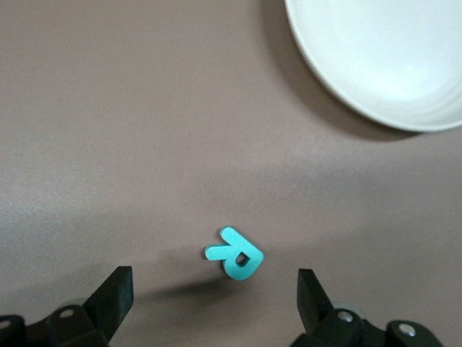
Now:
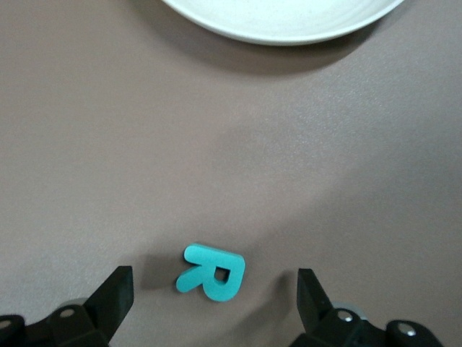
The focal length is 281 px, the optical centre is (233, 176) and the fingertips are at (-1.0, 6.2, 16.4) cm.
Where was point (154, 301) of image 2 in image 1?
[184, 259]
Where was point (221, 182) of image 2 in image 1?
[269, 192]
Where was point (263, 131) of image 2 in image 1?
[315, 167]
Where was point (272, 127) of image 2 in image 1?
[323, 167]
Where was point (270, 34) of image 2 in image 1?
[355, 99]
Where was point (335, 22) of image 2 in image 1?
[401, 114]
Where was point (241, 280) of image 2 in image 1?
[255, 268]
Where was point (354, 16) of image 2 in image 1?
[414, 118]
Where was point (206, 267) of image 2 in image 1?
[233, 248]
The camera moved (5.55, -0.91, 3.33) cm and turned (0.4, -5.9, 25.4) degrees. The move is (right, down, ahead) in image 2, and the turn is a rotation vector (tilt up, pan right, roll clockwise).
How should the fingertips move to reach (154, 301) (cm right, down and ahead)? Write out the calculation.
Same point in image 1: (184, 259)
Lens distortion: small
Corrected for the turn = (184, 259) rotated by (-0.4, 5.9, -25.4) degrees = (253, 267)
Parallax in x = 253 - 154 = 99 px
Pixels from centre = 253 - 233 = 20 px
Depth = (focal length · move right - pixels from centre · move ahead) / parallax = (281 · 5.55 - 20 · 3.33) / 99 = (1559.55 - 66.6) / 99 = 1492.95 / 99 = 15.1 cm
Right of the camera = (x - centre x) · depth / focal length = (154 - 233) · 15.1 / 281 = -4.2 cm
Down from the camera = (y - centre y) · depth / focal length = (301 - 176) · 15.1 / 281 = 6.7 cm
Offset = (right, down, depth) - fingertips = (-4.2, 6.7, 15.1) - (-1.0, 6.2, 16.4) = (-3.2, 0.5, -1.3) cm
Would closing now pinch that exact spot? maybe
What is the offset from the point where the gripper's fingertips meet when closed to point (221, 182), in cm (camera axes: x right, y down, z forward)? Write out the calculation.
Same point in image 1: (269, 192)
Lens distortion: small
Corrected for the turn = (269, 192) rotated by (-0.4, 5.9, -25.4) degrees = (302, 171)
Parallax in x = 302 - 221 = 81 px
Pixels from centre = 302 - 233 = 69 px
Depth = (focal length · move right - pixels from centre · move ahead) / parallax = (281 · 5.55 - 69 · 3.33) / 81 = (1559.55 - 229.77) / 81 = 1329.78 / 81 = 16.4 cm
Right of the camera = (x - centre x) · depth / focal length = (221 - 233) · 16.4 / 281 = -0.7 cm
Down from the camera = (y - centre y) · depth / focal length = (182 - 176) · 16.4 / 281 = 0.4 cm
Offset = (right, down, depth) - fingertips = (-0.7, 0.4, 16.4) - (-1.0, 6.2, 16.4) = (0.3, -5.8, 0.0) cm
Would closing now pinch that exact spot? no
